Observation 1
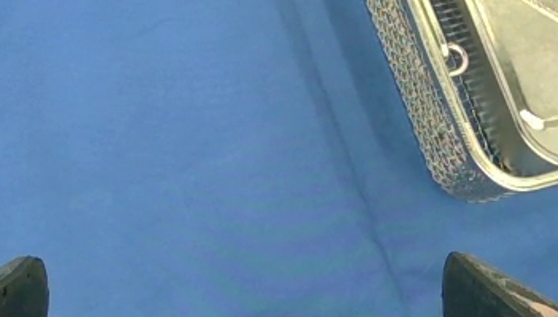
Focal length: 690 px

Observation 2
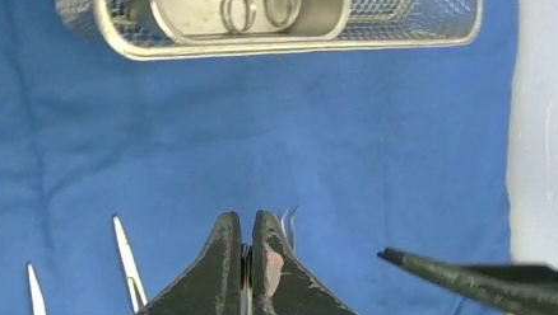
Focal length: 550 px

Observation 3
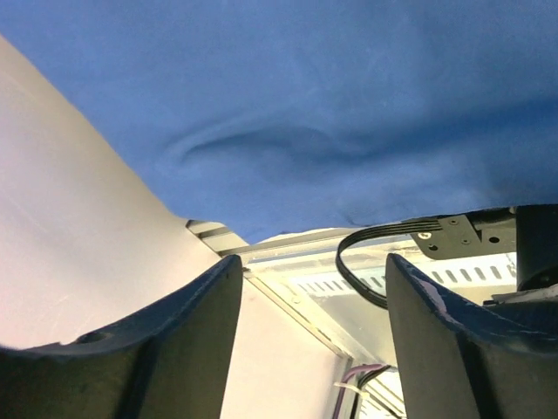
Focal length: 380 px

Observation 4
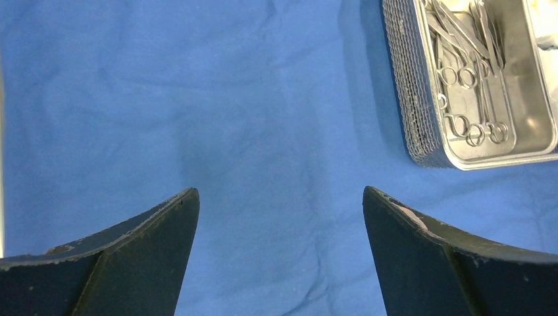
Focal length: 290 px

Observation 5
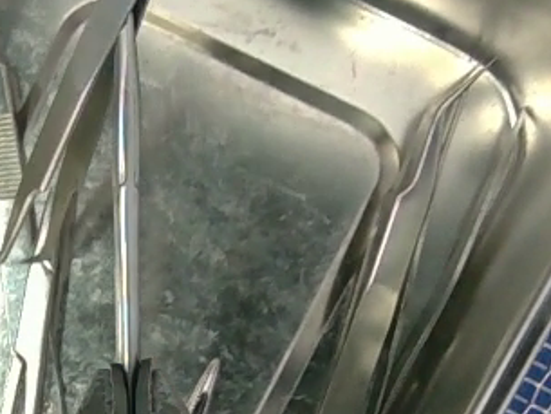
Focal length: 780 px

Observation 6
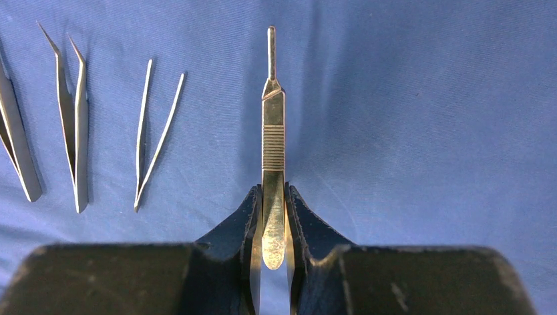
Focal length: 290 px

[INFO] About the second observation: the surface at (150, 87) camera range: 345 millimetres.
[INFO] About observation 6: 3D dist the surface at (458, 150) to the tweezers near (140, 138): 158 millimetres.
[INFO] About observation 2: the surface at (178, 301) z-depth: 86 millimetres.
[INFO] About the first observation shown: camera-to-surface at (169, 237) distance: 357 millimetres.
